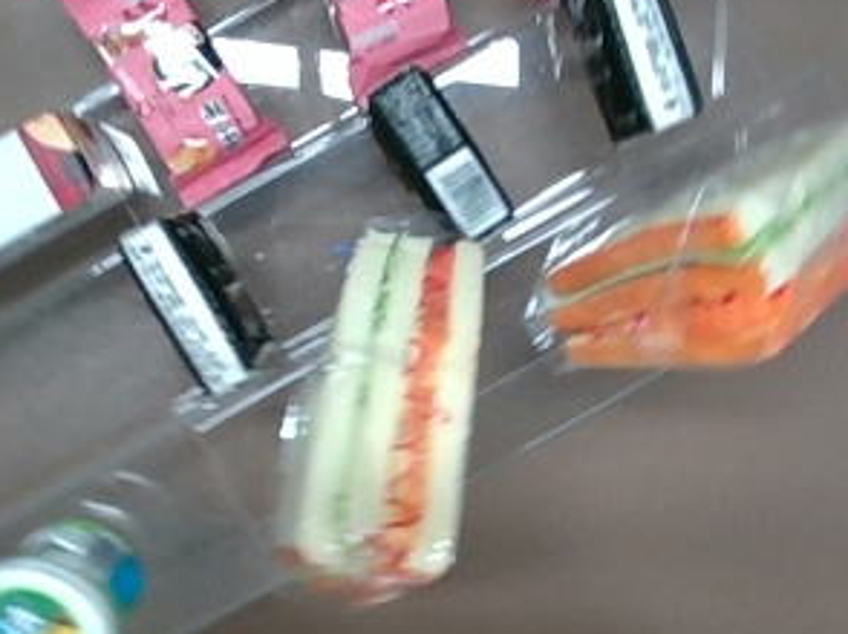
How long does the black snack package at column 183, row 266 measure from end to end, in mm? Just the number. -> 73
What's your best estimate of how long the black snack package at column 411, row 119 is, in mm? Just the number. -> 72
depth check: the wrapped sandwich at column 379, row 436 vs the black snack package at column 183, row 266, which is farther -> black snack package
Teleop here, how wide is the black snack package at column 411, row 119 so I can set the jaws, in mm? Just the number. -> 30
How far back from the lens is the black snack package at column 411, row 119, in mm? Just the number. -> 442
